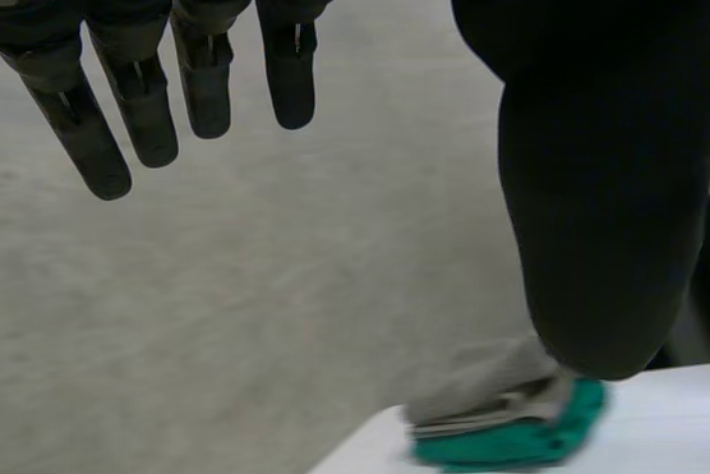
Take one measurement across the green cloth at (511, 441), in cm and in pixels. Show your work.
Real size ~ 19.6 cm
Opposite edges: (444, 467), (603, 408)
Apparent size = sqrt((603 - 444)**2 + (467 - 408)**2) = 170 px
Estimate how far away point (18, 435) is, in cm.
57.8
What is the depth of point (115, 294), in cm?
69.2
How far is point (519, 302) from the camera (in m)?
1.461
